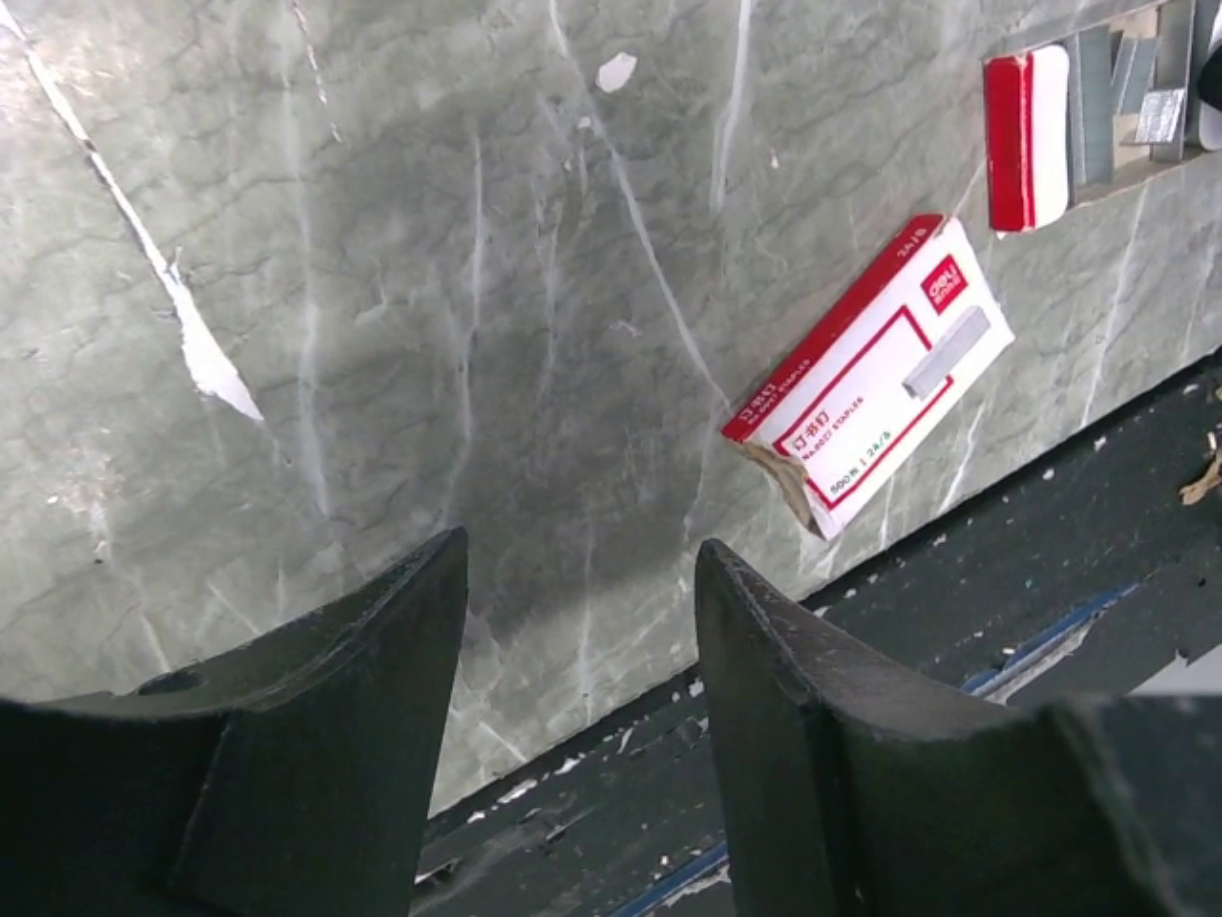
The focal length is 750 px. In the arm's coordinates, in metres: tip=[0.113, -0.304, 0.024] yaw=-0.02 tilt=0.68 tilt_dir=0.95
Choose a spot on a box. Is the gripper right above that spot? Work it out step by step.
Box: pixel (919, 329)
Spot straight below the gripper: (554, 525)
Gap right in the image ≈ 0.081 m
Gap up in the image ≈ 0.040 m
Image right, in the arm's axes = (cos(yaw), sin(yaw)) = (cos(-0.02), sin(-0.02)) = (1.000, -0.020)
Image up, in the arm's axes = (-sin(yaw), cos(yaw)) = (0.020, 1.000)
Move = gap right × image right + gap up × image up = 0.081 × (1.000, -0.020) + 0.040 × (0.020, 1.000) = (0.082, 0.038) m
Goal = tip + move = (0.113, -0.304) + (0.082, 0.038) = (0.195, -0.266) m
Length of the move = √(0.082² + 0.038²) = 0.090 m
Lined up (within 0.02 m)? 0.090 ≥ 0.02, so no
